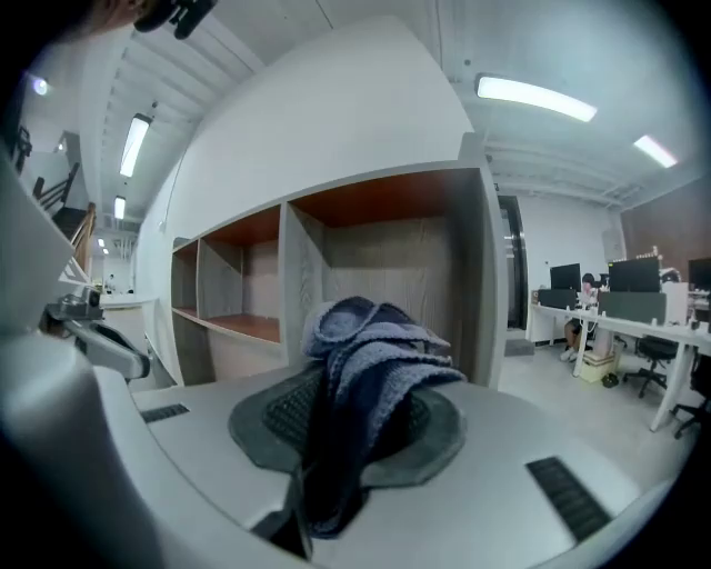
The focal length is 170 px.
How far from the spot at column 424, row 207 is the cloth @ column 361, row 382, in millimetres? 252 millimetres
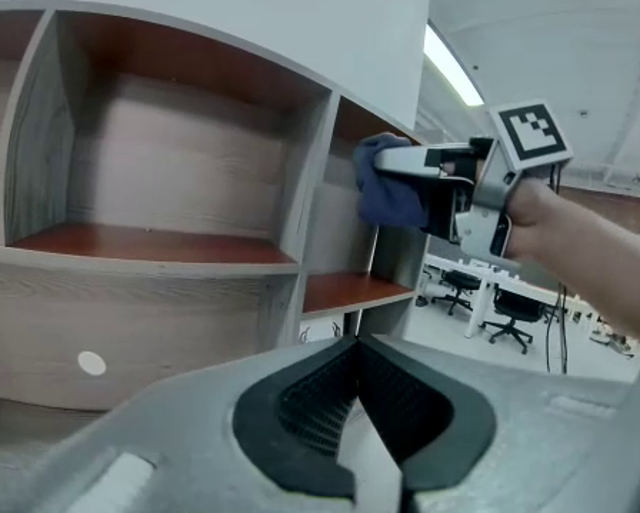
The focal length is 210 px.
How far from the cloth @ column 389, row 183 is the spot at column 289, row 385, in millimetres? 204 millimetres
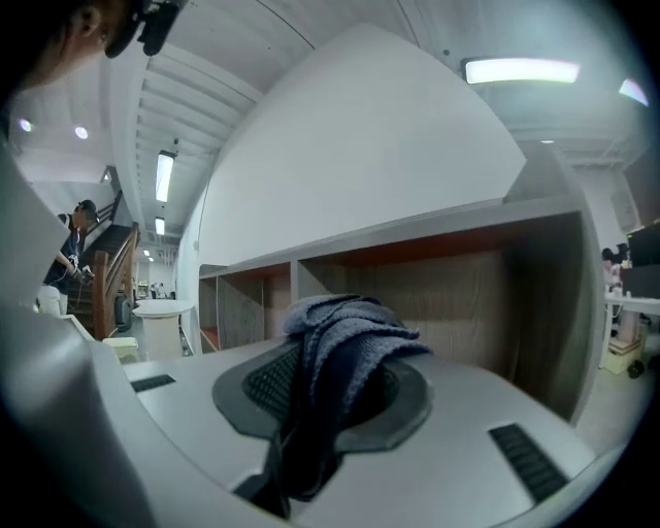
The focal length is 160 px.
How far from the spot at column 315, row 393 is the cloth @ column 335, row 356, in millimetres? 34 millimetres
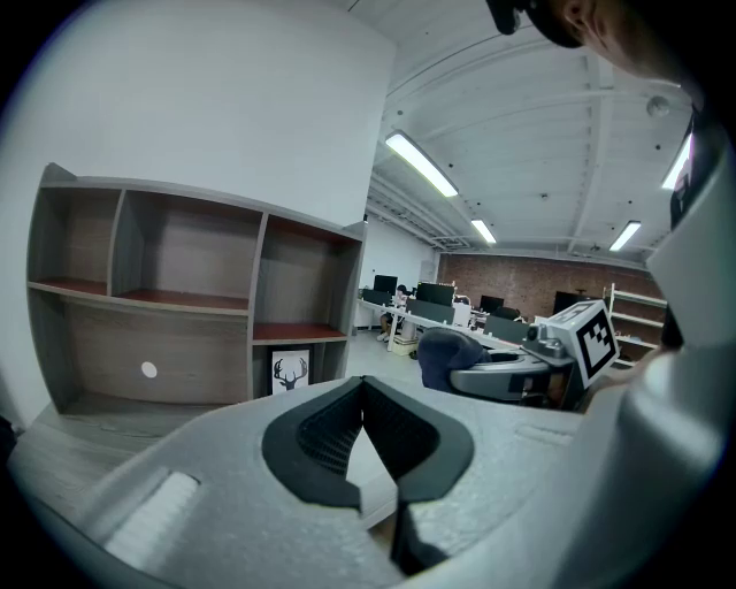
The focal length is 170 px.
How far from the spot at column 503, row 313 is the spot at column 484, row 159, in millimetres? 2131 millimetres
